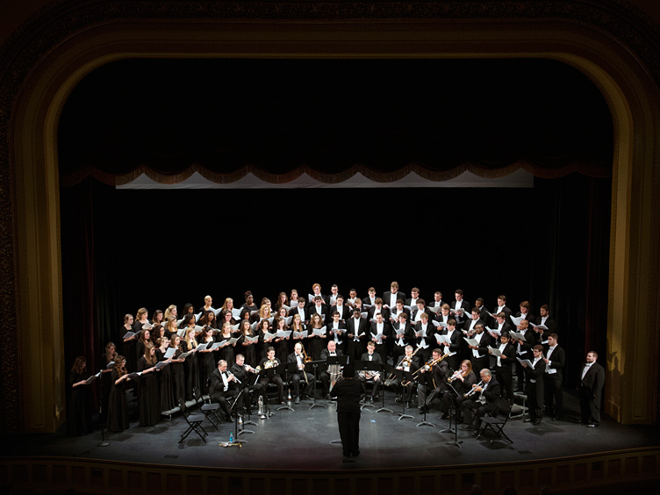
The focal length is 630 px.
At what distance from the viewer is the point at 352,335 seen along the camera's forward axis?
486 inches

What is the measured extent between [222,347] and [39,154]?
14.2 feet

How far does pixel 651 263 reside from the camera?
385 inches

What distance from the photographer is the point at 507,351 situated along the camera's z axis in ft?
35.3

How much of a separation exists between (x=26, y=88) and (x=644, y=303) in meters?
10.0

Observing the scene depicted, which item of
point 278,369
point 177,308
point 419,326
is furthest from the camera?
point 177,308

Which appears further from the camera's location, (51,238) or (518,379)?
(518,379)

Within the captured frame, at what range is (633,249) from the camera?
9.82m

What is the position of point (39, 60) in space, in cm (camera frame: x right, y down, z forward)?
(-434, -279, 951)

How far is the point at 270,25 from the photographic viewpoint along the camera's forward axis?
9.55 metres

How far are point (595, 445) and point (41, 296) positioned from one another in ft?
28.1

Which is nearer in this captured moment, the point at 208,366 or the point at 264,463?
the point at 264,463

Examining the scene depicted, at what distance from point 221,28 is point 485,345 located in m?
6.84

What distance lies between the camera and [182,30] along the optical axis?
375 inches

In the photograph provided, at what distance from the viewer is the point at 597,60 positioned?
31.9 ft

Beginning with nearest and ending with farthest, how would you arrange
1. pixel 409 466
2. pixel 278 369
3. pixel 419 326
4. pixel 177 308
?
1. pixel 409 466
2. pixel 278 369
3. pixel 419 326
4. pixel 177 308

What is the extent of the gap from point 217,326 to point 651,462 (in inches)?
299

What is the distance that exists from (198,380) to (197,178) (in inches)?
166

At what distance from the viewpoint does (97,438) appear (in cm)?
952

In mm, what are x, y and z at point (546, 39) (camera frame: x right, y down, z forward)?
(3326, -3190, 9639)

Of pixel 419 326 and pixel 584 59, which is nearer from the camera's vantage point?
pixel 584 59

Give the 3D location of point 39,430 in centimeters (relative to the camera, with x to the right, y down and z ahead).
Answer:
(-443, 279, 968)

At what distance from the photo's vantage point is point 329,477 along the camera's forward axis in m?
8.01
